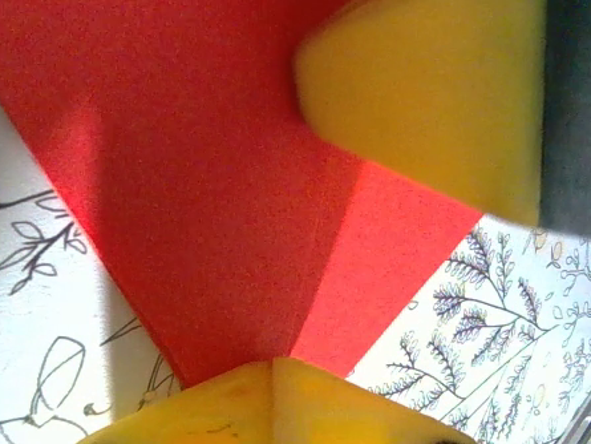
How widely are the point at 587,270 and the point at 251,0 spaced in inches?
7.30

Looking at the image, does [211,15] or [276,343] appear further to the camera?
[276,343]

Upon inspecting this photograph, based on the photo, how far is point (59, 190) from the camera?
0.064 meters

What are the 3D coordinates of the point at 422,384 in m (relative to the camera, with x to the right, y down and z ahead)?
(0.032, 0.042, 0.137)

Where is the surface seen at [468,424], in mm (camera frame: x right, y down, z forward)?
(51, 60, 160)

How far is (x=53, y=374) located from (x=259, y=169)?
43 millimetres

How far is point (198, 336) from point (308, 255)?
1.02 inches

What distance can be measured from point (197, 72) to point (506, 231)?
112mm

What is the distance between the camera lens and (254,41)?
0.079m

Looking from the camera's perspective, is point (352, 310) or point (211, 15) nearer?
point (211, 15)

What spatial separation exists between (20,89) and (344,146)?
47 millimetres

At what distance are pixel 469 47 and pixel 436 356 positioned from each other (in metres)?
0.096

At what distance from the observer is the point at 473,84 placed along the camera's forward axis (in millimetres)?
63

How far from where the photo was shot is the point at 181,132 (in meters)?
0.073

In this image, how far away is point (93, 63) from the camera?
6.3 cm

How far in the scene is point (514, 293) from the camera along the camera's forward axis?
0.165 metres

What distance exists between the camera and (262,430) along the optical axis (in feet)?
0.225

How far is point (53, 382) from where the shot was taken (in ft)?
0.225

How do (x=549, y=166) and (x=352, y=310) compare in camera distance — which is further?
(x=352, y=310)

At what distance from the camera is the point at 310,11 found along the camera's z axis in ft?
0.281

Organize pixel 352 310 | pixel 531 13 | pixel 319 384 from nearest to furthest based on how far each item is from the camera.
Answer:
1. pixel 531 13
2. pixel 319 384
3. pixel 352 310

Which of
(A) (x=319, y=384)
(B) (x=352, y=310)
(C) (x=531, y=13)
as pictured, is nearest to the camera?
(C) (x=531, y=13)

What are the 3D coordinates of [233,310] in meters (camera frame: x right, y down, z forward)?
(-0.011, 0.015, 0.087)
